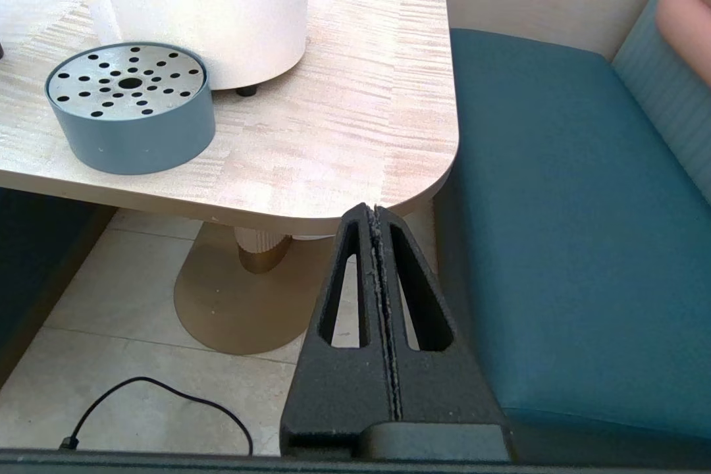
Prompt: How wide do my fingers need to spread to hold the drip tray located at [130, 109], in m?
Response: The drip tray located at [130, 109]: about 0.112 m.

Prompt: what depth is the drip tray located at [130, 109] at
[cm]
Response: 30.6 cm or so.

